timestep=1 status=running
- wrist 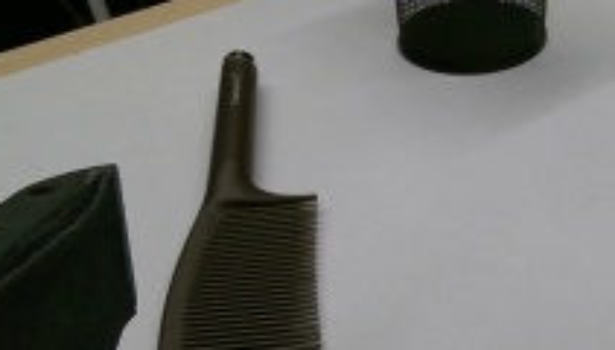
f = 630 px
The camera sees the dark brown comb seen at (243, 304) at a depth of 214 millimeters.
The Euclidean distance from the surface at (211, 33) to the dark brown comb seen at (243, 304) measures 242 millimeters.
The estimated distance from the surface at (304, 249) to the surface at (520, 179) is 92 millimeters.
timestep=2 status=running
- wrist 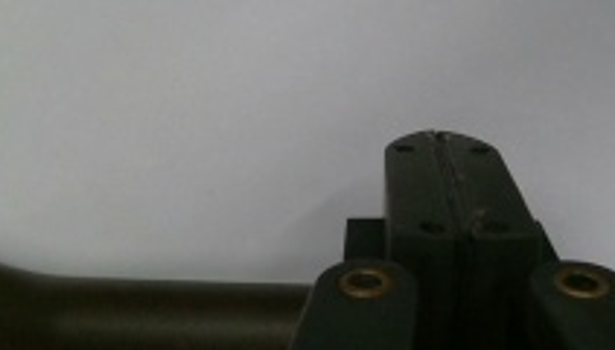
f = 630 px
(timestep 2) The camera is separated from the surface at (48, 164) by 146 millimeters.
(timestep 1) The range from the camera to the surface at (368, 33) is 379 millimeters.
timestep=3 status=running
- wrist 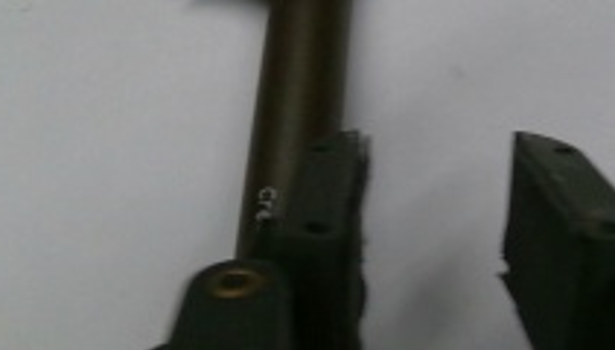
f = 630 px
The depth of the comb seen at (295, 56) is 134 millimeters.
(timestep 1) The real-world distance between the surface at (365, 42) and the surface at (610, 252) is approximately 204 millimeters.
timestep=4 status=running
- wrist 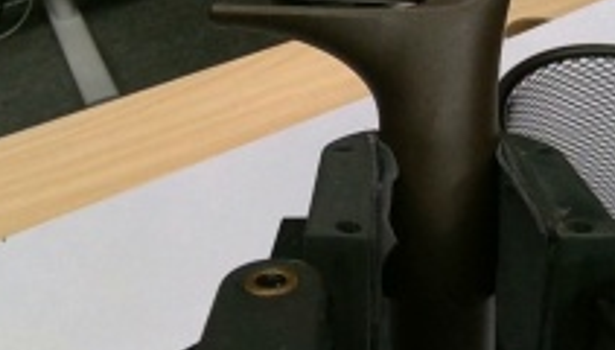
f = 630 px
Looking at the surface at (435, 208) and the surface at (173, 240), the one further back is the surface at (173, 240).
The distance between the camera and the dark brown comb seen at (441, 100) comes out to 96 millimeters.
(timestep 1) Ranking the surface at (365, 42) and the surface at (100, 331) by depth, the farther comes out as the surface at (365, 42).
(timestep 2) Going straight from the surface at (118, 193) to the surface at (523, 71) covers 90 millimeters.
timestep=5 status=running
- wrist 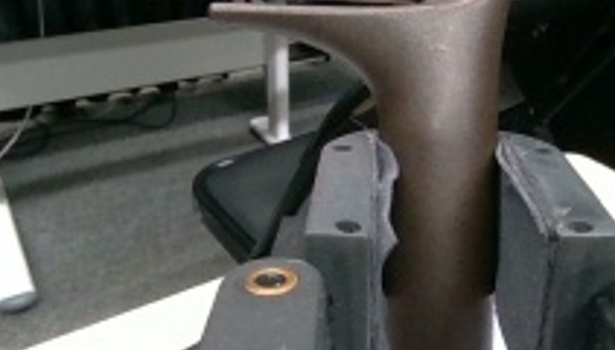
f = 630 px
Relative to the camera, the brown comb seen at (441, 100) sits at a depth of 96 millimeters.
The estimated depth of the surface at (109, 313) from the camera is 1325 millimeters.
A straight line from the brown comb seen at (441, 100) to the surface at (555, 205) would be 25 millimeters long.
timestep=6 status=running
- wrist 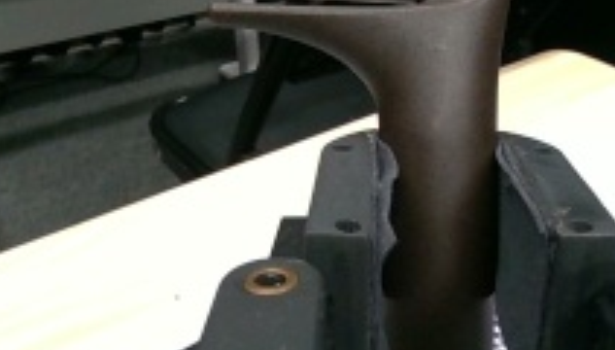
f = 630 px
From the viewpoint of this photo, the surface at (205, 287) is 272 millimeters away.
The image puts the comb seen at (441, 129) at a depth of 97 millimeters.
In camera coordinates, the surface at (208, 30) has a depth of 2217 millimeters.
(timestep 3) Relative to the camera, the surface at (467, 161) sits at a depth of 130 millimeters.
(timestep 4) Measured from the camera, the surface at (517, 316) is 87 millimeters away.
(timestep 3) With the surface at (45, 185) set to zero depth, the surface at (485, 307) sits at -34 millimeters.
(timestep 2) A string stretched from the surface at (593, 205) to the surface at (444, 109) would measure 36 millimeters.
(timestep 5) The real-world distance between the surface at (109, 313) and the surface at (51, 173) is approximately 602 millimeters.
